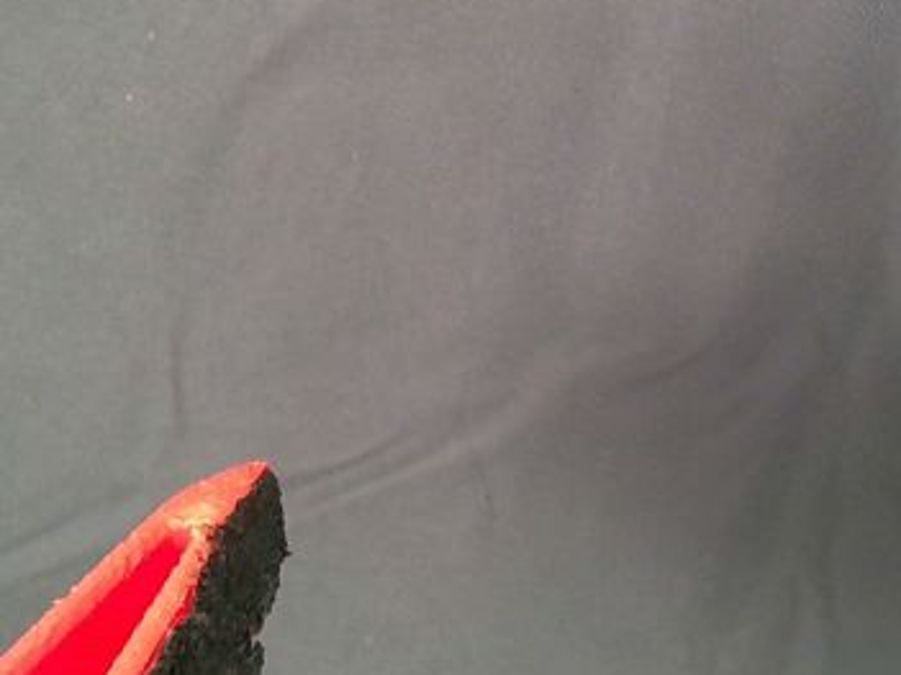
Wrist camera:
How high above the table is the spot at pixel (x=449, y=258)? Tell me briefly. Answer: It's 0.0 cm up.
